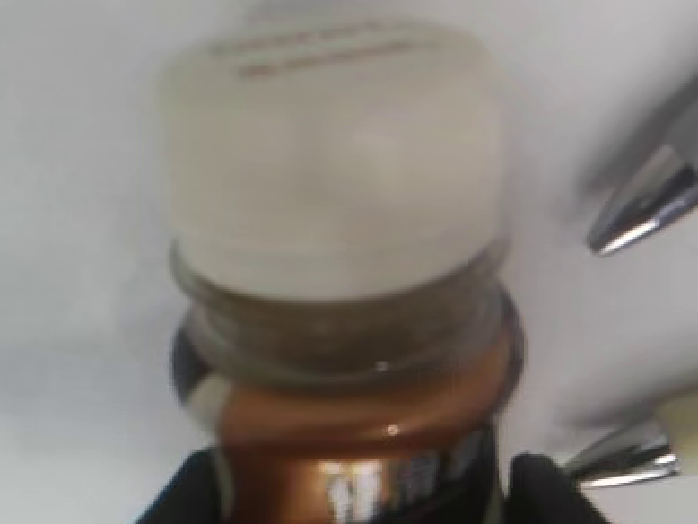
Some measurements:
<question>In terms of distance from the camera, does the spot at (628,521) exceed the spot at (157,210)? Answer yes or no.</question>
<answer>yes</answer>
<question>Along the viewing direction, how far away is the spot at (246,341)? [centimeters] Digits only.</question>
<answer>8.4</answer>
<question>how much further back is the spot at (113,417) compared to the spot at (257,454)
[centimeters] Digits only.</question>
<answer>4.7</answer>
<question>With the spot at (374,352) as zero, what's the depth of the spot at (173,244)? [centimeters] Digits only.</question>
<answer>3.5</answer>
